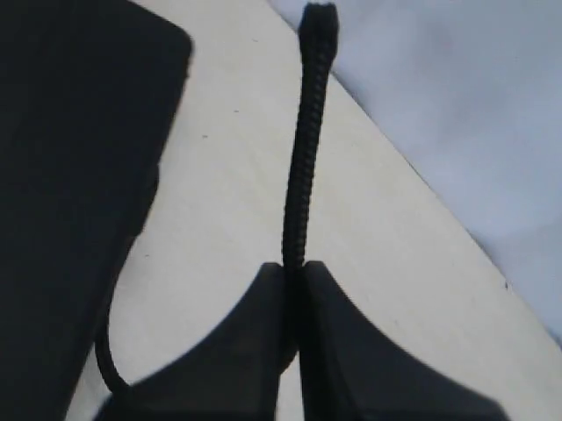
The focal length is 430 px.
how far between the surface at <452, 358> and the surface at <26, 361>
Roughly 34.6 cm.
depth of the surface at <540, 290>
Its depth is about 47.8 cm.
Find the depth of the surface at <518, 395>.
The camera is 42.3 cm from the surface at <518, 395>.
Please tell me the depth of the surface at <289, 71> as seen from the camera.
About 43.8 cm.
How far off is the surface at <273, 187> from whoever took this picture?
Approximately 36.1 cm.
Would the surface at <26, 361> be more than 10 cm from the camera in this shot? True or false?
true
